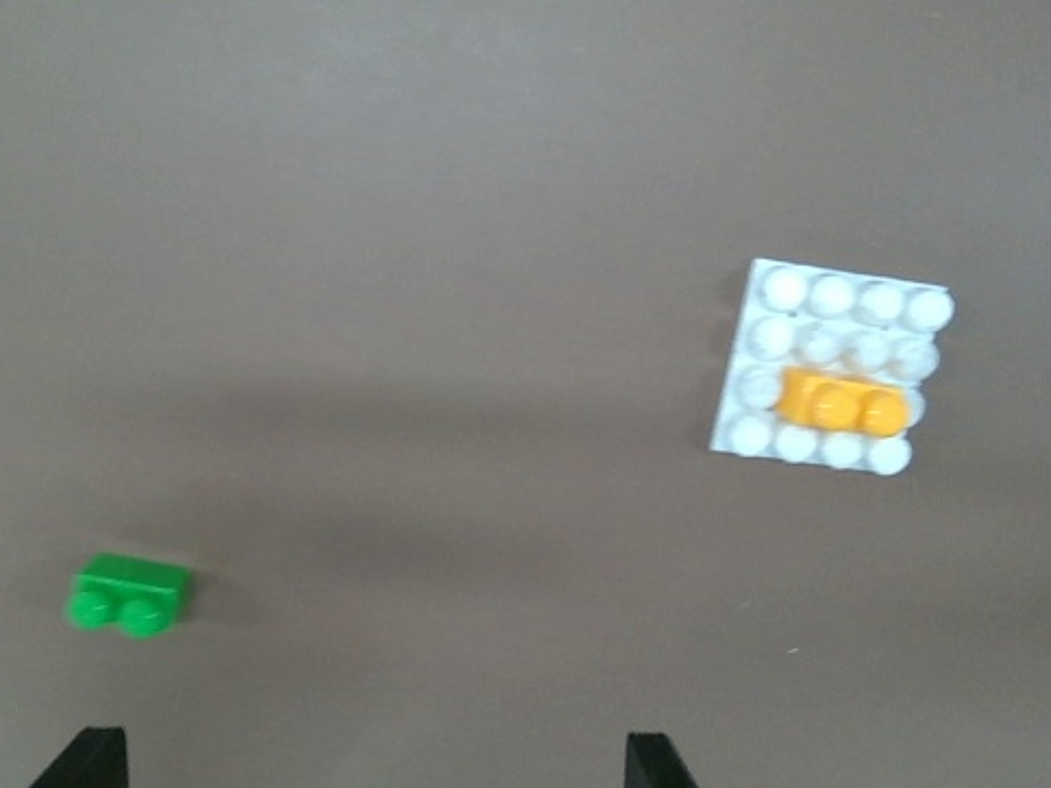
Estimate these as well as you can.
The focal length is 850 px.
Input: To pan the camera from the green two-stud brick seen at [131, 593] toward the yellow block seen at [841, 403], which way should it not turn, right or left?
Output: left
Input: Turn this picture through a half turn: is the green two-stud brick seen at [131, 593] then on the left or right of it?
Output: right
